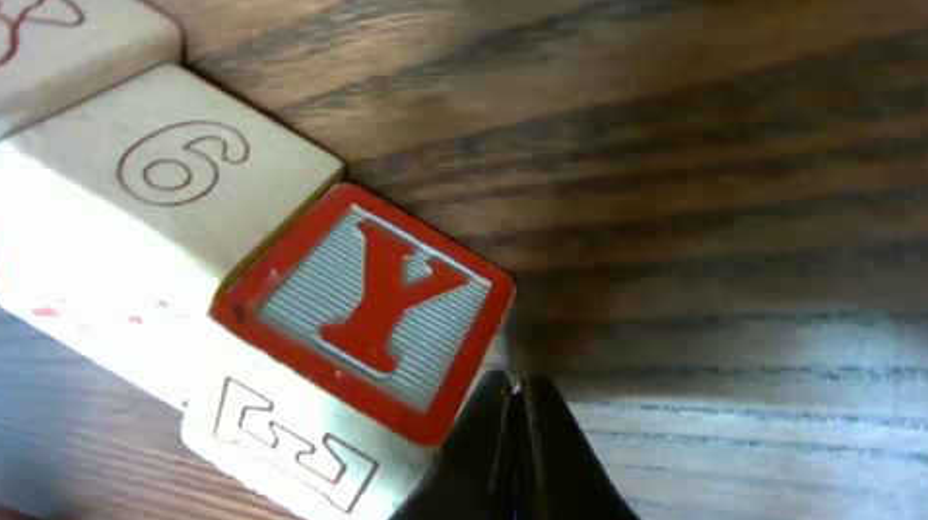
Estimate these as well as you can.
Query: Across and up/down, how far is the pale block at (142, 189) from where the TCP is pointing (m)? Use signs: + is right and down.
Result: [-0.045, -0.037]
